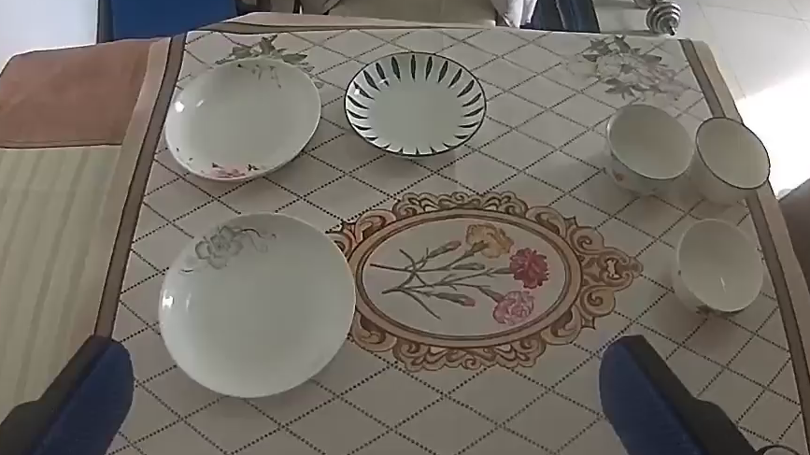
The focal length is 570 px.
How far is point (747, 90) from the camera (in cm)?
171.7
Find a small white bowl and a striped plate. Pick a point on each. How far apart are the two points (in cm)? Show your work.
Small white bowl: pixel (720, 269), depth ~ 56.9 cm
Striped plate: pixel (414, 105), depth ~ 75.6 cm
Difference in the image plane ~ 40.4 cm
Depth difference = 75.6 - 56.9 = 18.7 cm
Total distance = sqrt(difference in the image plane**2 + depth difference**2) = sqrt(40.4**2 + 18.7**2) = 44.5 cm
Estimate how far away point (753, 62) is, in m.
1.80
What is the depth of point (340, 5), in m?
1.35
